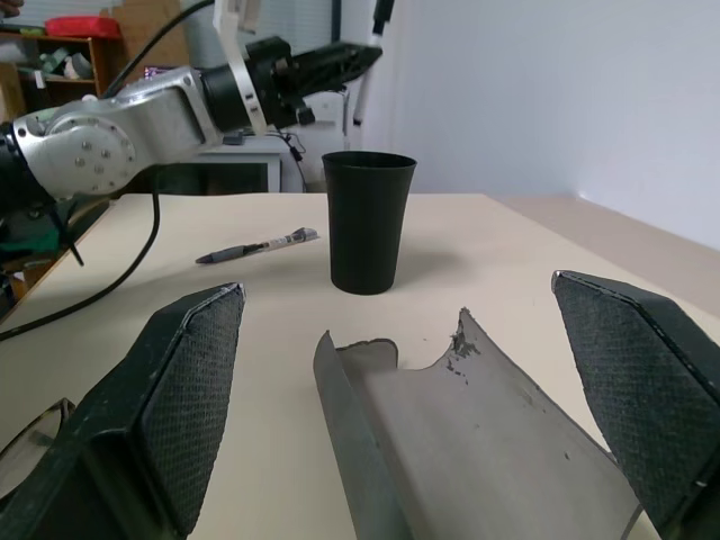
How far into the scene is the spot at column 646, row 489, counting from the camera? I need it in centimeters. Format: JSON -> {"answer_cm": 7.0}
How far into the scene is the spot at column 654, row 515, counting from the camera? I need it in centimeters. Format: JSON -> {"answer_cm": 6.8}
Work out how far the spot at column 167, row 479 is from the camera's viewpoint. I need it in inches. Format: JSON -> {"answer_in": 2.4}
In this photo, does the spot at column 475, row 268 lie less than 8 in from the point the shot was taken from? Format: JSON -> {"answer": false}
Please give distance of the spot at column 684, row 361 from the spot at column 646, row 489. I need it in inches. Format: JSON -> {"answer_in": 0.9}
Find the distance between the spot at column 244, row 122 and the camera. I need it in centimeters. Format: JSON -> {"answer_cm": 33.2}
